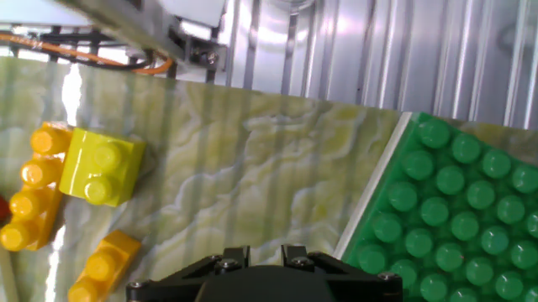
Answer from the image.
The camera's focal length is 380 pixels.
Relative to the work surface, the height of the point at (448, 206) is 59 mm.
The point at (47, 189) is 21 mm above the work surface.
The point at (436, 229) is 58 mm above the work surface.
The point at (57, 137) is 35 mm above the work surface.
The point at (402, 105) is 0 mm above the work surface.
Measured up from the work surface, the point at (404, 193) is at 66 mm.
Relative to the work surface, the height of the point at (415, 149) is 56 mm.
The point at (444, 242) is 59 mm above the work surface.
